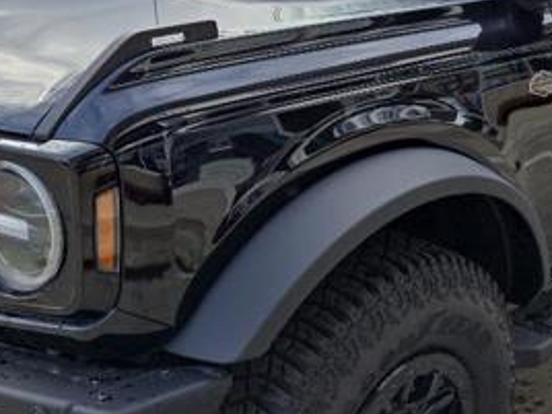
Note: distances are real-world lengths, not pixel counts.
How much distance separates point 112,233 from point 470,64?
3.28ft

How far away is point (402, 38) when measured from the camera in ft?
6.91

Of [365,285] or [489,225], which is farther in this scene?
[489,225]

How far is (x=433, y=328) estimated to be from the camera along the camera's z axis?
2.07 meters

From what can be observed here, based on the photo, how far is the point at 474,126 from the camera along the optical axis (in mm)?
2211

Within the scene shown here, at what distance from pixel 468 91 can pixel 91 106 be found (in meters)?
0.95

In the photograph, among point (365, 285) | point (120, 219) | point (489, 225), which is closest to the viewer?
point (120, 219)

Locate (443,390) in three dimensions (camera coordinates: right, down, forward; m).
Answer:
(0.39, 0.42, 2.20)

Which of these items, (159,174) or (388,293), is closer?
(159,174)

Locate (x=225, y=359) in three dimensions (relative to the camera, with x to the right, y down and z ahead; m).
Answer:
(-0.09, 0.27, 1.69)

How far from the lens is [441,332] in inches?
82.6

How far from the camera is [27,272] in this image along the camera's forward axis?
1765 mm

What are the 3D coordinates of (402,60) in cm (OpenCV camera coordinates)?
(28, -32, 205)

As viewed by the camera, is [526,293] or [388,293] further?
[526,293]

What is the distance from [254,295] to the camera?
1.73 meters

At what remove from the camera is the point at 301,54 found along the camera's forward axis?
1.94 metres

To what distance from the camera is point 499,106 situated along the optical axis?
7.48ft

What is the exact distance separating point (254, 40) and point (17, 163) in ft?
1.75

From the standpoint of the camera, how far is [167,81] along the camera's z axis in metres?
1.73

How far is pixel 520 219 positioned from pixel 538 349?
1.17ft

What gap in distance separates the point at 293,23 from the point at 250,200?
0.44m

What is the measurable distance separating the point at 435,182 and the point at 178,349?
65 centimetres

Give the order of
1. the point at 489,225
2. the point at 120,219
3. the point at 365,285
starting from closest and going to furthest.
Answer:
the point at 120,219, the point at 365,285, the point at 489,225
